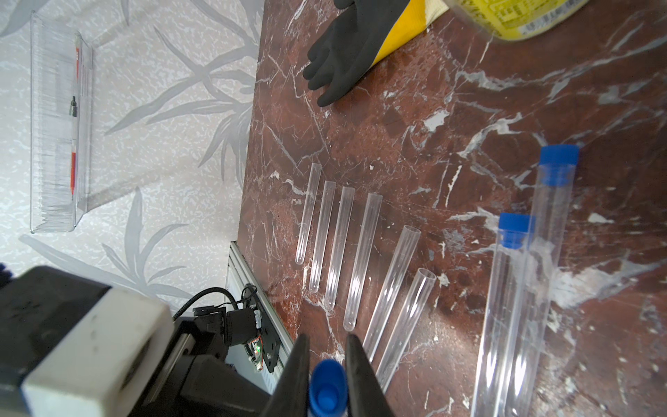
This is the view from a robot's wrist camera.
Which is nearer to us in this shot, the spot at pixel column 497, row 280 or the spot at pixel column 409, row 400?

spot at pixel column 497, row 280

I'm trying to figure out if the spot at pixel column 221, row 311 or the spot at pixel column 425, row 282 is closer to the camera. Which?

spot at pixel column 425, row 282

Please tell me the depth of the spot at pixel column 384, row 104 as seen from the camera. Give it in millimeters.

247

